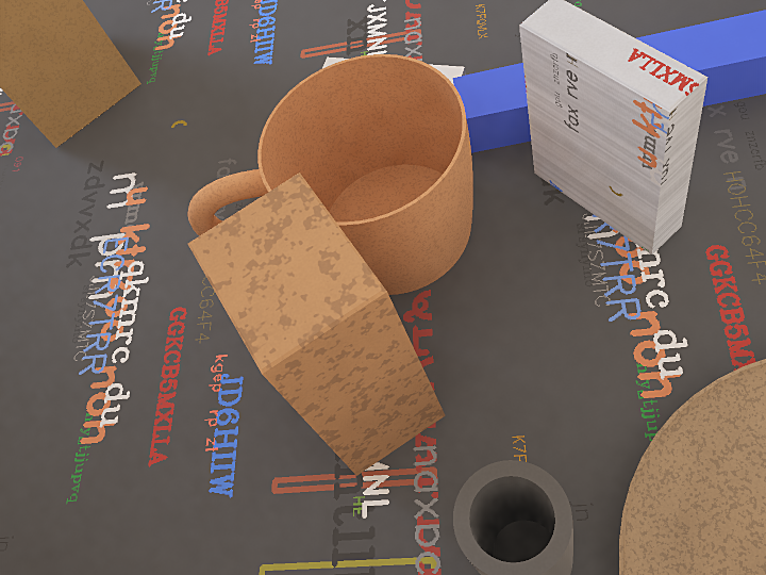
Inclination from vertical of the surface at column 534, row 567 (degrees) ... 90
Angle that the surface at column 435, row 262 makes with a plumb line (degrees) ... 8
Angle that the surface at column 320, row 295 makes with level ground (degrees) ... 0
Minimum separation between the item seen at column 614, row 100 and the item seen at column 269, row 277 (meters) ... 0.089
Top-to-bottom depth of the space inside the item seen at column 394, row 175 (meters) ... 0.058
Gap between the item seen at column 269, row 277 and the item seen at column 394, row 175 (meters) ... 0.004
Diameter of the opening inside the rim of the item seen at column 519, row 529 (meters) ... 0.022
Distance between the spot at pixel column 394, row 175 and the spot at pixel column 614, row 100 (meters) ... 0.116
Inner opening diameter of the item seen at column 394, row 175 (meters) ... 0.073
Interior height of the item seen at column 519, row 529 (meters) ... 0.049
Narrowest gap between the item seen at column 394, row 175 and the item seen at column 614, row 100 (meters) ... 0.024
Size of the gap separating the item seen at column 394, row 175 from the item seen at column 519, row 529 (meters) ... 0.087
